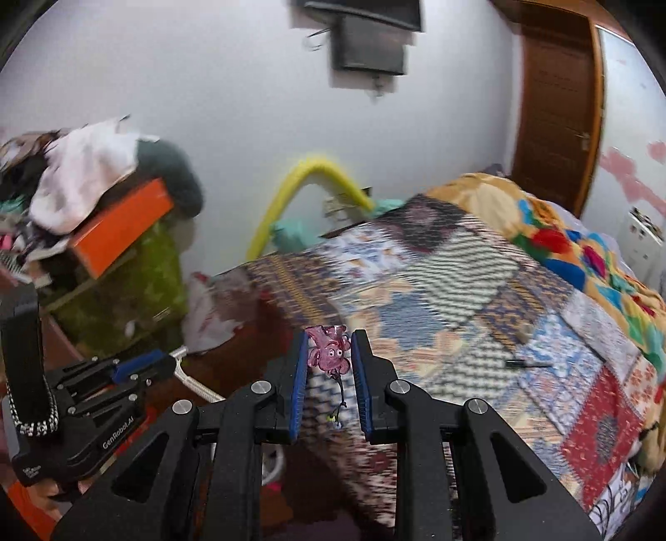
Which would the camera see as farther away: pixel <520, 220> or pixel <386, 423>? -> Pixel <520, 220>.
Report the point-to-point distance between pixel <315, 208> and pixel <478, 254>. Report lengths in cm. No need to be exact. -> 90 centimeters.
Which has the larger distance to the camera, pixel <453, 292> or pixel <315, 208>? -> Pixel <315, 208>.
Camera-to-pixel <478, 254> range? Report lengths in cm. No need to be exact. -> 55 centimeters.
